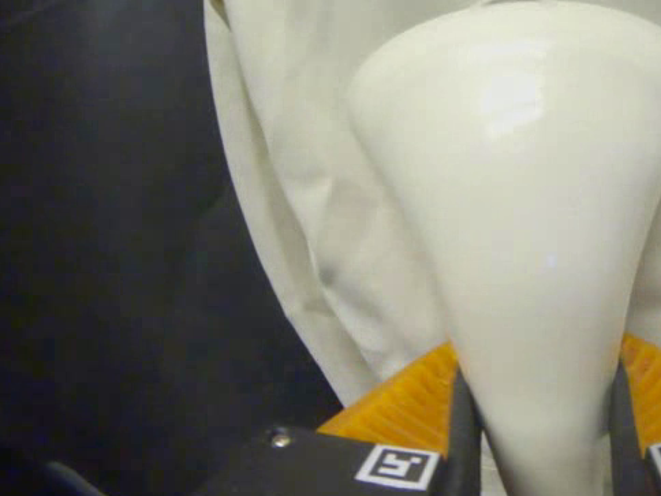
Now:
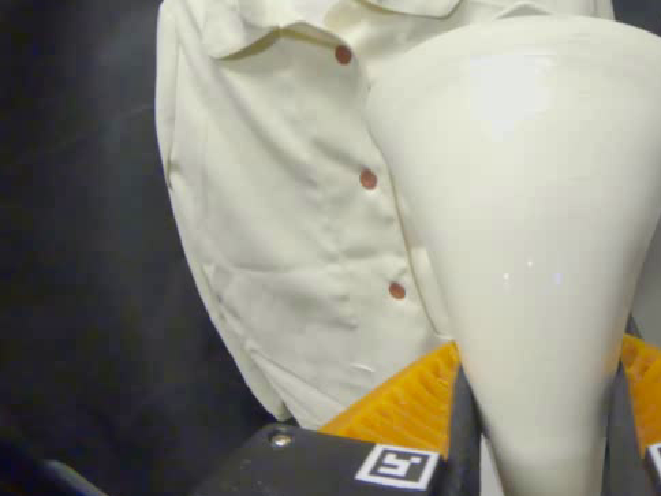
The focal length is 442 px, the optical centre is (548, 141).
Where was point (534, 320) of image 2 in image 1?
moved
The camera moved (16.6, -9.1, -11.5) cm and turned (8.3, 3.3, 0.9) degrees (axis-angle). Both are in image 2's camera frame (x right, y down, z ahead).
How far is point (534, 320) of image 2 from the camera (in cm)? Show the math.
Match in image 1: it moved, so can't triangulate
Depth ~ 9.4 cm
